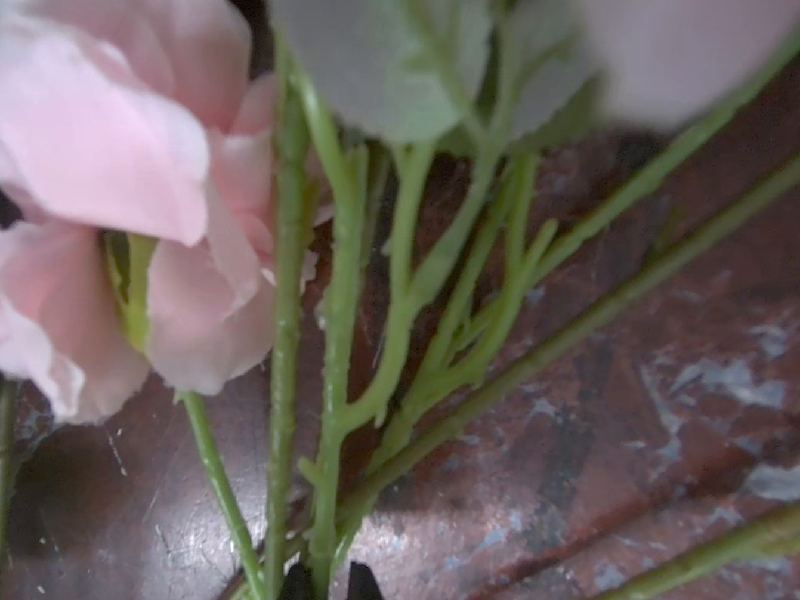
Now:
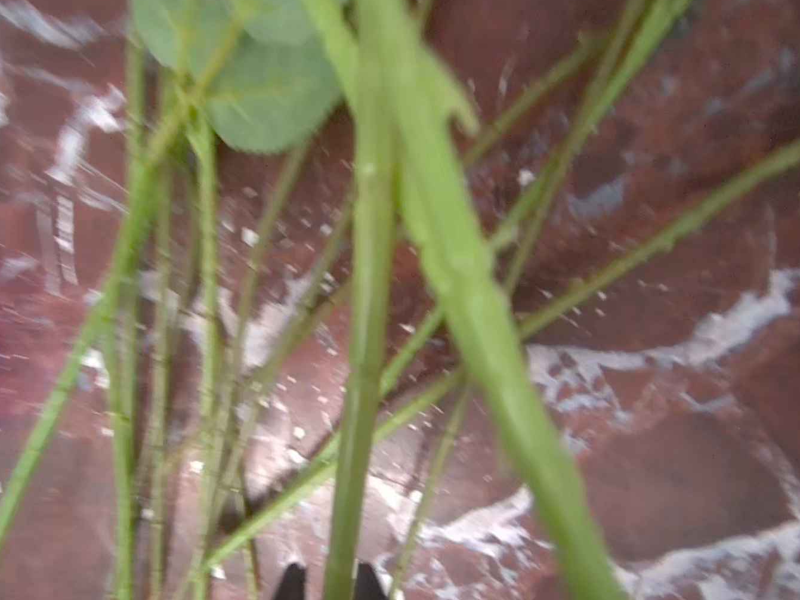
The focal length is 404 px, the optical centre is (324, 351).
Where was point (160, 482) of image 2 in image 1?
out of view
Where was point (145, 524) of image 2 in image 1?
out of view
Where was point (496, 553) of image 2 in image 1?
out of view
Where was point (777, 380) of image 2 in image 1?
out of view
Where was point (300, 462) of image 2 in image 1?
out of view
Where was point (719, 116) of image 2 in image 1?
[459, 570]
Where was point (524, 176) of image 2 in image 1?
out of view
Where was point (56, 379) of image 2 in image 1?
out of view
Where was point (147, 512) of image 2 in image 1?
out of view
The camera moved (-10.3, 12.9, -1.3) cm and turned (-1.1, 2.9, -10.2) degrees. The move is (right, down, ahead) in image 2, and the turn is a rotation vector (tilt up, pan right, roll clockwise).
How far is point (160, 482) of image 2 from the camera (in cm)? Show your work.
Same point in image 1: out of view, so can't triangulate
Depth ≈ 18.3 cm
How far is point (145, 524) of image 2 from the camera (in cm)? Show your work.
Same point in image 1: out of view, so can't triangulate
Depth ≈ 18.8 cm
